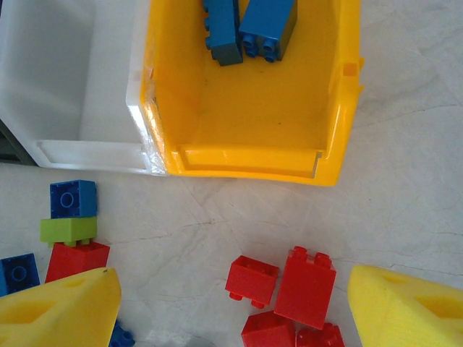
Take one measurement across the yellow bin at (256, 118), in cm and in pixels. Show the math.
Actual size ~ 12.0 cm
Edges: (142, 78), (358, 93)
Size in the image = sqrt((358 - 142)**2 + (93 - 78)**2) = 217 px
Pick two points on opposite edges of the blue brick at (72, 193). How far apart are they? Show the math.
Actual size ~ 3.1 cm
Edges: (72, 181), (74, 217)
Size in the image = sqrt((74 - 72)**2 + (217 - 181)**2) = 36 px
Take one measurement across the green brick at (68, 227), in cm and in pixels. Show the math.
Actual size ~ 2.2 cm
Edges: (68, 218), (69, 245)
Size in the image = sqrt((69 - 68)**2 + (245 - 218)**2) = 27 px
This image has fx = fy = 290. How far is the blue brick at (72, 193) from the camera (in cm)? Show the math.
Depth = focal length * actual size / size in the image = 290 * 3.1 / 36 = 25.0 cm
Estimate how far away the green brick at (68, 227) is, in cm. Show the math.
Depth = focal length * actual size / size in the image = 290 * 2.2 / 27 = 23.6 cm
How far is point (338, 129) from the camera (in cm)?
15.5
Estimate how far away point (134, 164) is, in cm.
21.5
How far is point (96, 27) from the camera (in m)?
0.277
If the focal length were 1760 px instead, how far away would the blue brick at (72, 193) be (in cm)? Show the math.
Depth = focal length * actual size / size in the image = 1760 * 3.1 / 36 = 151.6 cm
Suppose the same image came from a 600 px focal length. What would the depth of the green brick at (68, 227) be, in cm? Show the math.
Depth = focal length * actual size / size in the image = 600 * 2.2 / 27 = 48.9 cm
